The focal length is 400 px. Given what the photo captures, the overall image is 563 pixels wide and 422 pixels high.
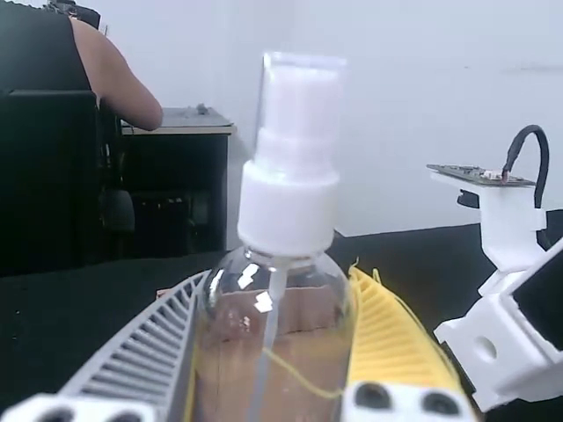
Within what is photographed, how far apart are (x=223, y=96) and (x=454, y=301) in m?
1.780

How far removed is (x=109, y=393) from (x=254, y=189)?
0.052 meters

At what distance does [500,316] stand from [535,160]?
73.0cm

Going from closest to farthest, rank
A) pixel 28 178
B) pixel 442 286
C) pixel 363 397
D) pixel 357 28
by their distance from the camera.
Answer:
pixel 363 397
pixel 442 286
pixel 28 178
pixel 357 28

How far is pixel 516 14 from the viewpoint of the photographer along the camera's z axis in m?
0.781

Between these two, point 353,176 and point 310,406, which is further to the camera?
point 353,176

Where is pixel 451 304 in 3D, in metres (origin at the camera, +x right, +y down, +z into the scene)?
(0.178, 0.097, 0.395)

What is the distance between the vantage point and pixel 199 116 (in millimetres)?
1874

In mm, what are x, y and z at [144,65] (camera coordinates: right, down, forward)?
(-601, -668, 1911)

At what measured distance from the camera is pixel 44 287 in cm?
39.0

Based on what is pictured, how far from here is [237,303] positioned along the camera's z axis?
10.0 cm

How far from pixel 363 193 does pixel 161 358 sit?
129.0cm

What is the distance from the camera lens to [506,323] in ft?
0.557

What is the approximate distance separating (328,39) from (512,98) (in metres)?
0.804

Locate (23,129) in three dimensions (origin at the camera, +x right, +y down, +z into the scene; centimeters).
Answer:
(-36.1, -11.1, 58.5)

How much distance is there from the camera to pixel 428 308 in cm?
38.6

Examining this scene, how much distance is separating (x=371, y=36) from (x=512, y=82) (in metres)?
0.528

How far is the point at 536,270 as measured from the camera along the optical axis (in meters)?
0.178

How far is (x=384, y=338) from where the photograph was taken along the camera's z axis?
0.097 m

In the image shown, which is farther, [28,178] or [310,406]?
[28,178]

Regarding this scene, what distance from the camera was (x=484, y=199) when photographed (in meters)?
0.203

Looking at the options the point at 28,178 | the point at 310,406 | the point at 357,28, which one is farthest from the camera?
the point at 357,28

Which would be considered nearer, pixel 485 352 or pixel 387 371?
pixel 387 371
